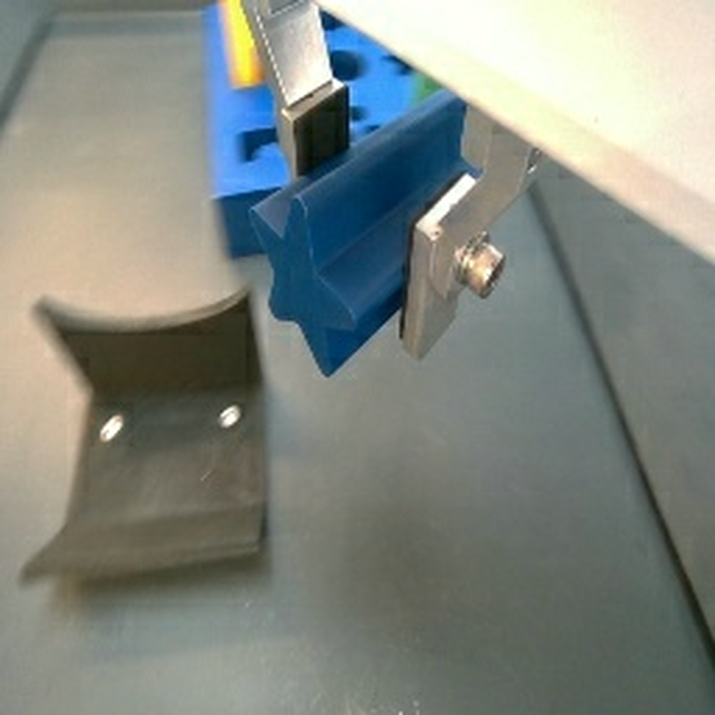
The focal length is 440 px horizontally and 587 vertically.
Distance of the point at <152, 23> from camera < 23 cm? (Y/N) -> N
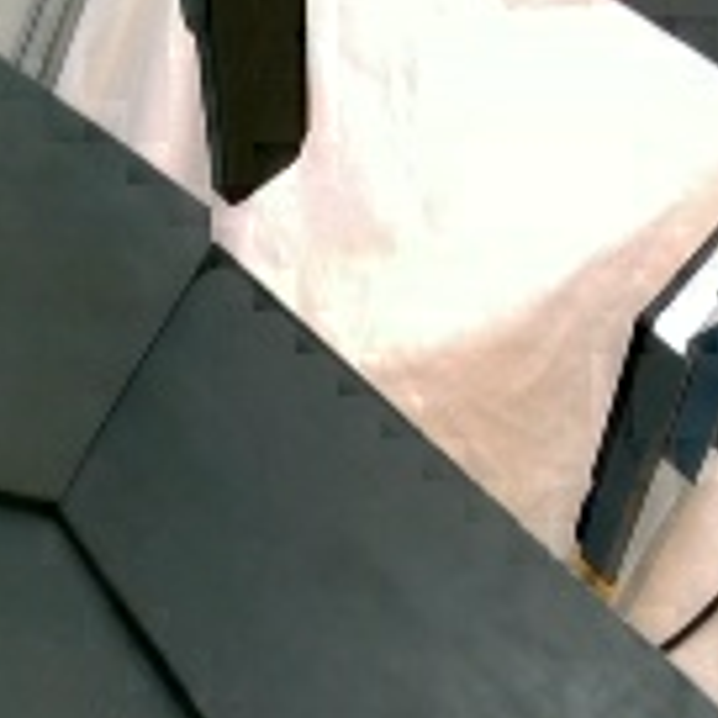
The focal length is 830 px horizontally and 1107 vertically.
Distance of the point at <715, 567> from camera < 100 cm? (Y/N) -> Y
